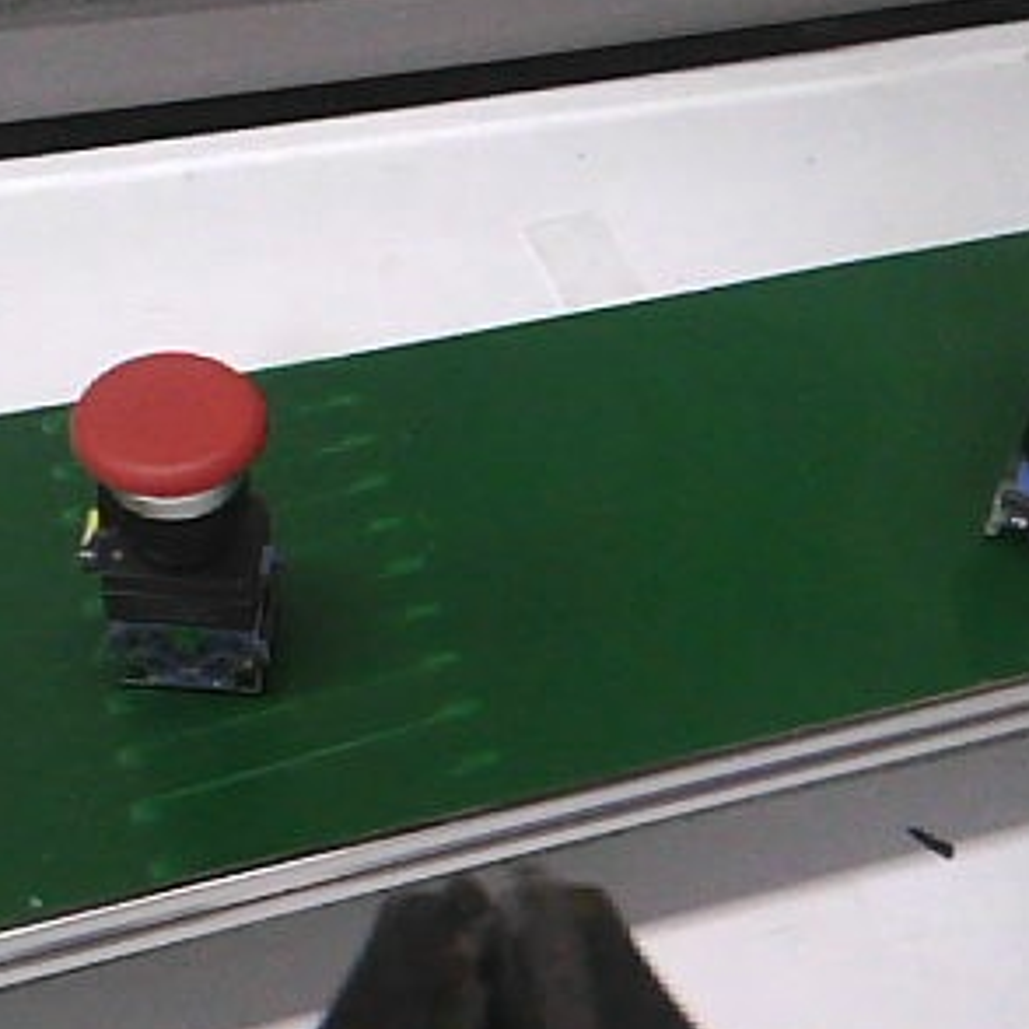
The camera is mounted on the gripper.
| the red button located at column 166, row 425 width estimate | 1.5in |
| the red button located at column 166, row 425 distance from lens | 12.9in |
